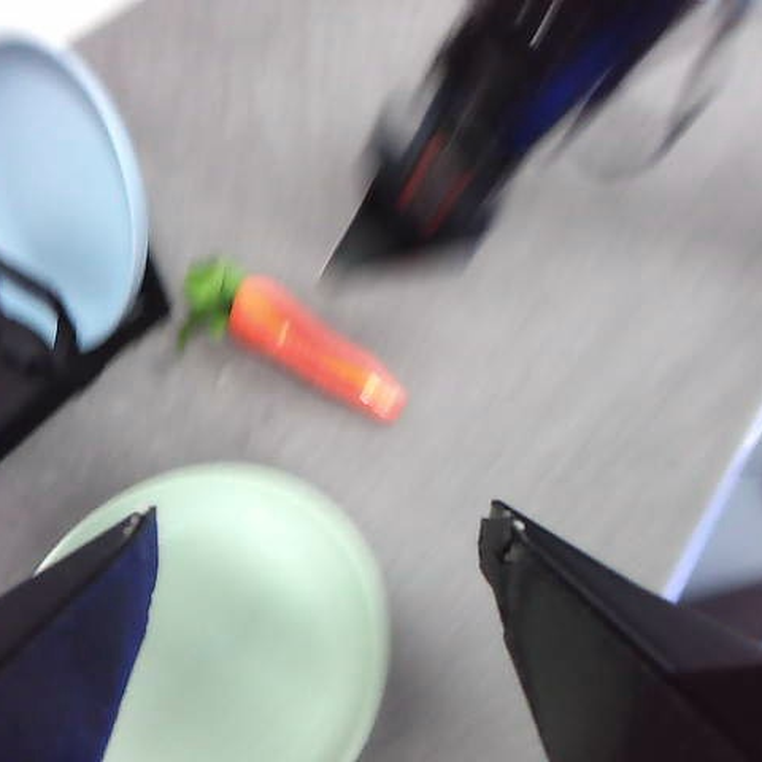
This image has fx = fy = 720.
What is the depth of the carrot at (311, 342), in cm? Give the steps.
Real size ~ 15.4 cm
Edges: (185, 297), (388, 371)
Size in the image = sqrt((388 - 185)**2 + (371 - 297)**2) = 216 px
Distance from the camera = focal length * real size / size in the image = 720 * 15.4 / 216 = 51.3 cm
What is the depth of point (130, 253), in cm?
43.8
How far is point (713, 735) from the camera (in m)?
0.07
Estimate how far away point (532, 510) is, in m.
0.42
